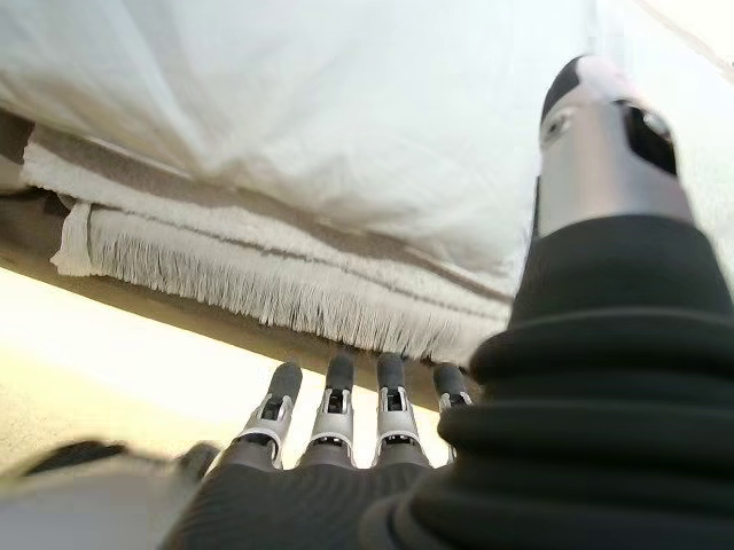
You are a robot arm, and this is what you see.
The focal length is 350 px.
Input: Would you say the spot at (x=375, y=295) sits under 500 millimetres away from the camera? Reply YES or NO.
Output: YES
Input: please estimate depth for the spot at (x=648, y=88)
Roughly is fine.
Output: Maybe 269 millimetres.
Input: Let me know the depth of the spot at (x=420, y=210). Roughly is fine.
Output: 211 millimetres from the camera.
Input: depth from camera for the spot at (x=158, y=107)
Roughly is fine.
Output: Roughly 188 millimetres from the viewpoint.
